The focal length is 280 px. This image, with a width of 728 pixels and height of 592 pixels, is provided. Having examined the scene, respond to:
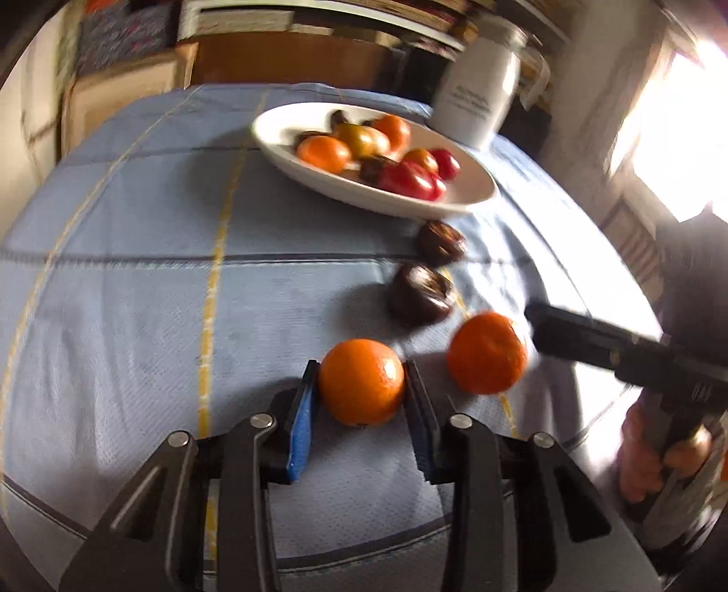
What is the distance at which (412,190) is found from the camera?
7.44 inches

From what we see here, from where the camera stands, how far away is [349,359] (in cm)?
10.2

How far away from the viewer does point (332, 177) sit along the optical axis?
0.551 ft

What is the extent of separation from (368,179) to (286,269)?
115 millimetres

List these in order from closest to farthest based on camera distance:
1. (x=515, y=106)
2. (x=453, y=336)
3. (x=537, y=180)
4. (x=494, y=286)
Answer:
(x=453, y=336) → (x=494, y=286) → (x=537, y=180) → (x=515, y=106)

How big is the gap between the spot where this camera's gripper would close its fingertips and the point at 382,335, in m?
0.030

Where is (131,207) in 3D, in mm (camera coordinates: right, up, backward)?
(-186, 75, -162)

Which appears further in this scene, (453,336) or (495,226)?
(495,226)

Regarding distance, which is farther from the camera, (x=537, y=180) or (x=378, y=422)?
(x=537, y=180)

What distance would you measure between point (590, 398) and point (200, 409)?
26.2 cm

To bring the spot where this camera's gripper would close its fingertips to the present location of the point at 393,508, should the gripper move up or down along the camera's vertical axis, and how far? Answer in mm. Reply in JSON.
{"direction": "down", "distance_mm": 56}

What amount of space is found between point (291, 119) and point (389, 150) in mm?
121

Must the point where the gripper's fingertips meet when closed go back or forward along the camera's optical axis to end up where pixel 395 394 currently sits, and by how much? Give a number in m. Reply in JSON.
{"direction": "back", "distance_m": 0.030}

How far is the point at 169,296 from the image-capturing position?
0.430 feet

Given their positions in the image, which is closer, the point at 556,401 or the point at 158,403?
the point at 158,403

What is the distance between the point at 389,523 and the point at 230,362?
10.4cm

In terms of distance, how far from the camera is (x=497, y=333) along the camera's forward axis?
0.123 metres

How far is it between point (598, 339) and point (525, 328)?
0.349 feet

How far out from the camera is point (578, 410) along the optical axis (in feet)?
0.480

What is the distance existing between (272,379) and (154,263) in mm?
108

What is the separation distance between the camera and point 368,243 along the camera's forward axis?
0.197m

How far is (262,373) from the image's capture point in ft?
0.401

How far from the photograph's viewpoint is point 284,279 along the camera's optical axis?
0.159m

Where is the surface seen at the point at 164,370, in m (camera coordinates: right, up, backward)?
(-0.094, -0.034, -0.107)

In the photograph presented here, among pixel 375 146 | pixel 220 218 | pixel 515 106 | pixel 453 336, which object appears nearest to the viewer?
pixel 453 336

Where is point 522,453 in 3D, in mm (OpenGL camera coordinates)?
(49, -47, -65)

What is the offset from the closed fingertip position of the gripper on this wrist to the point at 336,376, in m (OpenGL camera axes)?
(-0.008, 0.007, 0.030)
